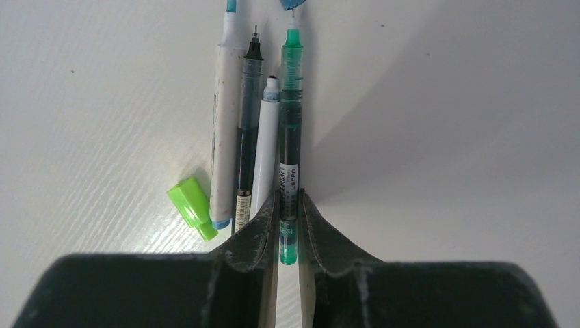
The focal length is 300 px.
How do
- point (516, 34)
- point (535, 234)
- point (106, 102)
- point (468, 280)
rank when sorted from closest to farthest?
point (468, 280), point (516, 34), point (535, 234), point (106, 102)

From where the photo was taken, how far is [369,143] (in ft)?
0.43

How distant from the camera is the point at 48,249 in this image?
0.21 meters

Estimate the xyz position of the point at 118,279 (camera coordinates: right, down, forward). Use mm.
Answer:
(-20, 13, 33)

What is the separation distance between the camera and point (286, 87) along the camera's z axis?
0.12 metres

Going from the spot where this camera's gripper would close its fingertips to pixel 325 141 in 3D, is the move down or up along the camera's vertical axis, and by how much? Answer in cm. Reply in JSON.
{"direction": "up", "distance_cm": 2.7}

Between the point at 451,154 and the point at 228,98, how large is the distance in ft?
0.33

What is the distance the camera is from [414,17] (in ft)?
0.36

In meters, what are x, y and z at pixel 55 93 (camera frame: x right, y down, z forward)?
(-0.129, -0.039, 0.159)

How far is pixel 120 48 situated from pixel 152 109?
3.2 cm

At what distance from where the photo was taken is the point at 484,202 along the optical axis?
5.15 inches

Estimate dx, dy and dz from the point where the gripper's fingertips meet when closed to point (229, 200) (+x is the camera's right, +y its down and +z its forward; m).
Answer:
(-0.030, 0.002, 0.000)

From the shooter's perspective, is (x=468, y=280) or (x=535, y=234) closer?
(x=468, y=280)

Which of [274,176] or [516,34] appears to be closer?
[516,34]

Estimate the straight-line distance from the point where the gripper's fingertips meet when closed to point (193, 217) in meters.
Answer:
0.05

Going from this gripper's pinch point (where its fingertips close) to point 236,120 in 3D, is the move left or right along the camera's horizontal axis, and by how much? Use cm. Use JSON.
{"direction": "left", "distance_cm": 2.4}

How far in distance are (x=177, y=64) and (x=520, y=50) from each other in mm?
141

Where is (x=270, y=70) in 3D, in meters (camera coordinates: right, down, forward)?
(-0.010, -0.042, 0.131)

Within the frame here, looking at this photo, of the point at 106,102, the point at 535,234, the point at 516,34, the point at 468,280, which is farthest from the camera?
the point at 106,102

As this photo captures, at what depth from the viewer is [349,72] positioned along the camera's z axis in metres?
0.12

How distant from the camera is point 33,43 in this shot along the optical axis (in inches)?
5.90

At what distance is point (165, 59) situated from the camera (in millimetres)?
138

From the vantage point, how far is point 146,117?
0.15m

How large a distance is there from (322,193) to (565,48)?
0.11 metres

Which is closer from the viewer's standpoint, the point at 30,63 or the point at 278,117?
the point at 278,117
